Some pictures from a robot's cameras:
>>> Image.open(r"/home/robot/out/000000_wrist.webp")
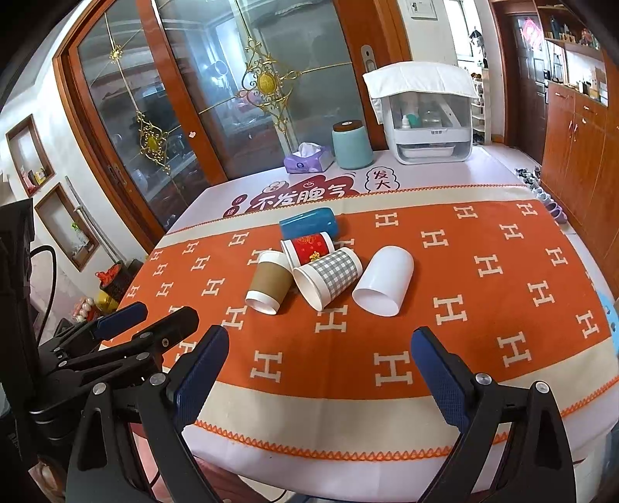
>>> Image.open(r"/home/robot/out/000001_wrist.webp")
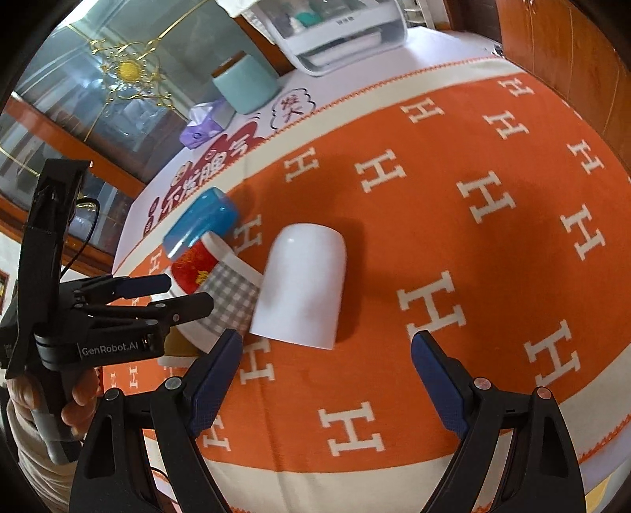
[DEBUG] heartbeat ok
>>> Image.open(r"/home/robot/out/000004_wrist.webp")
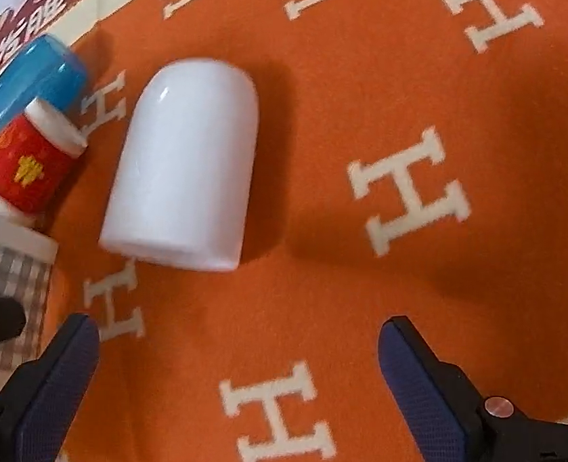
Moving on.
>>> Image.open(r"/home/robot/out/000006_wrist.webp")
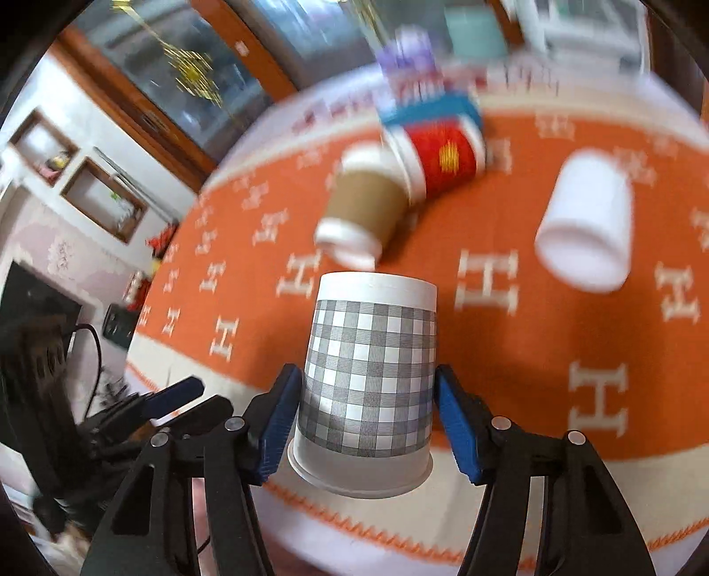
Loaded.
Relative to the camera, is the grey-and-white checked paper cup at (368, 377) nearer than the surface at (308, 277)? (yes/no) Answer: Yes
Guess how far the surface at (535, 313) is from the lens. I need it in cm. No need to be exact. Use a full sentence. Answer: The depth at the surface at (535, 313) is 15 cm.
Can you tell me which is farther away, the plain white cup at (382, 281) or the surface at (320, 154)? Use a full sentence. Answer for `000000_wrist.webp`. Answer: For the plain white cup at (382, 281) versus the surface at (320, 154), the deeper object is the surface at (320, 154).
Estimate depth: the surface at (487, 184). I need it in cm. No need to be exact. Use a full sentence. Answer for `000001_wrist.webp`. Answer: The surface at (487, 184) lies at roughly 18 cm from the camera.
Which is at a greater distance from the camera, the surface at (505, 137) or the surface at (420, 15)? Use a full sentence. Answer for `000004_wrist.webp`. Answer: Given the surface at (505, 137) and the surface at (420, 15), the farther one from the lens is the surface at (420, 15).
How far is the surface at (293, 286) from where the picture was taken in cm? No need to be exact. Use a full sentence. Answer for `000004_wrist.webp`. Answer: The z-distance from the camera to the surface at (293, 286) is 19 cm.
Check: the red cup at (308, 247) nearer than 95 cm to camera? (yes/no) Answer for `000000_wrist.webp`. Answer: Yes
